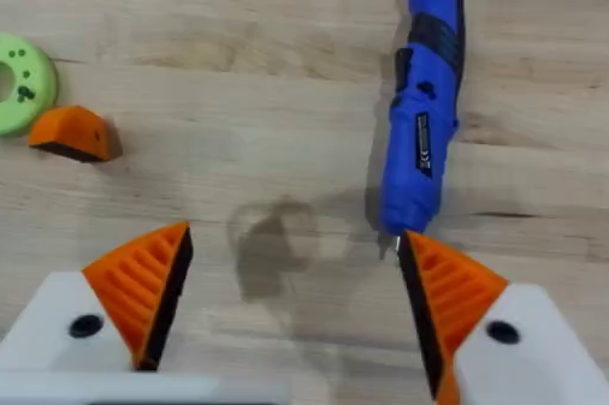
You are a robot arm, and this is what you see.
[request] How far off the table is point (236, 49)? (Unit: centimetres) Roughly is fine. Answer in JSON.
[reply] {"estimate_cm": 0}
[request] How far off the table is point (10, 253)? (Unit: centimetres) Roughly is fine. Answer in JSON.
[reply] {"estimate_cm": 0}
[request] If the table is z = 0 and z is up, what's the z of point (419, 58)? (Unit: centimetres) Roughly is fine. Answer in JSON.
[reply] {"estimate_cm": 4}
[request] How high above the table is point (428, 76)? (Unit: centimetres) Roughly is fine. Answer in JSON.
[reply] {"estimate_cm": 4}
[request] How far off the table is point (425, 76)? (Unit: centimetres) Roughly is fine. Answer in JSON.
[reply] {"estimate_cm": 4}
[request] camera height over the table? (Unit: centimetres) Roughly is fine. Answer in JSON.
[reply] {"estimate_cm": 38}
